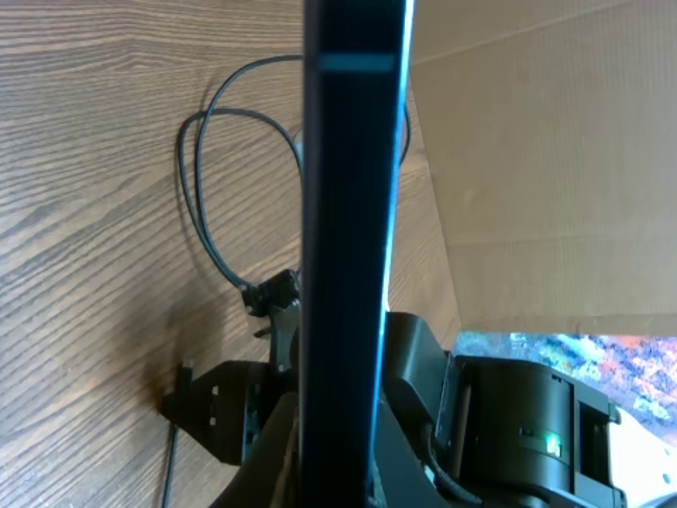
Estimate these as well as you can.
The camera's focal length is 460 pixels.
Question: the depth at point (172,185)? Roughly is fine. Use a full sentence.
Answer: Point (172,185) is at a depth of 38 centimeters.

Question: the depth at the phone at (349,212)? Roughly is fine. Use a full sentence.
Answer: The phone at (349,212) is at a depth of 5 centimeters.

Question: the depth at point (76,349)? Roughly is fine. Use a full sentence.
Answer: Point (76,349) is at a depth of 30 centimeters.

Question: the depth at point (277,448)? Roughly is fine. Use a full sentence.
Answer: Point (277,448) is at a depth of 7 centimeters.

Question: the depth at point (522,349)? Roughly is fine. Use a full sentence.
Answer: Point (522,349) is at a depth of 105 centimeters.

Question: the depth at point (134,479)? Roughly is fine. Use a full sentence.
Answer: Point (134,479) is at a depth of 33 centimeters.

